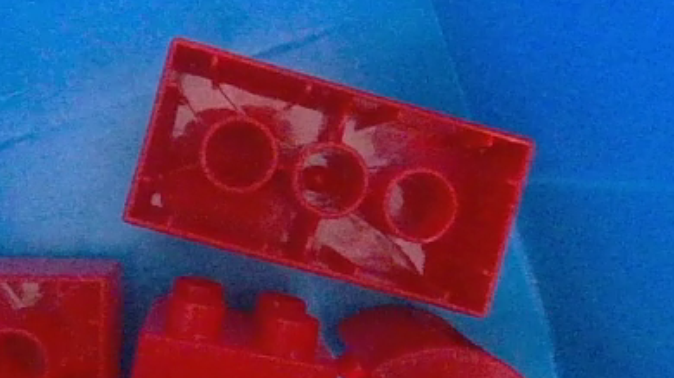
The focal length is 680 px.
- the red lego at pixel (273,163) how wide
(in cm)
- ~3.1cm
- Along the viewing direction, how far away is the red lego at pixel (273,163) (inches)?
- ~4.4in
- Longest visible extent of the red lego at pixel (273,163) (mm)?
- ~63mm
